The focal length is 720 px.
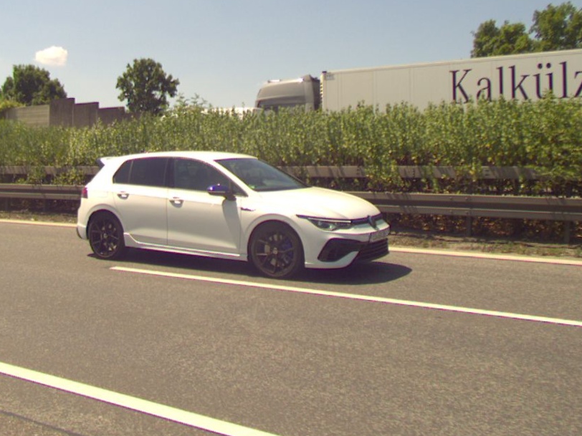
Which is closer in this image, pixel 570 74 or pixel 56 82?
pixel 570 74

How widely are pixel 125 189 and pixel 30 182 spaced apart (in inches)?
76.4

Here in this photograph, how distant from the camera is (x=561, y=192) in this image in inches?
462

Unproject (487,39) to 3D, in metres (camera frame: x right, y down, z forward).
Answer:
(8.54, -7.80, 33.40)

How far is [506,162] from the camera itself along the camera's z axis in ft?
36.6

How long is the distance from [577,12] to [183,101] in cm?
2303

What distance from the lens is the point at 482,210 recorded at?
11140 mm

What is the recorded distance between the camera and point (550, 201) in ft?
35.5

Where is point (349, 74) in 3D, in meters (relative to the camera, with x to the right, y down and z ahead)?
(1.88, -4.66, 24.31)

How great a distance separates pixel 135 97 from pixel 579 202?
131 ft

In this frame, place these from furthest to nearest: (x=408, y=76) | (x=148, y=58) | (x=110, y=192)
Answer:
1. (x=148, y=58)
2. (x=408, y=76)
3. (x=110, y=192)

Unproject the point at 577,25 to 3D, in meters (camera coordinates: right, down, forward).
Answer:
(11.92, -8.06, 32.51)

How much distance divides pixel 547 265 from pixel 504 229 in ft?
9.12

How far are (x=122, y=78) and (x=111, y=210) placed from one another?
38718mm

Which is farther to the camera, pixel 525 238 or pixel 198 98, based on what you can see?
pixel 198 98

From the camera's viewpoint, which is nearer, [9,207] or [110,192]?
[110,192]

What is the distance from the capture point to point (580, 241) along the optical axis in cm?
1075

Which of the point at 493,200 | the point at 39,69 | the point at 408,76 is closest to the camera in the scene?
the point at 493,200

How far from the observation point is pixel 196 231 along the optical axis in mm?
10240

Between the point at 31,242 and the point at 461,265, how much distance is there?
639 cm

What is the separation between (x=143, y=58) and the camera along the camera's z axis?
46457mm

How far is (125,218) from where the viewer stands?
9316 mm

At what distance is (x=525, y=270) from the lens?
29.3 feet
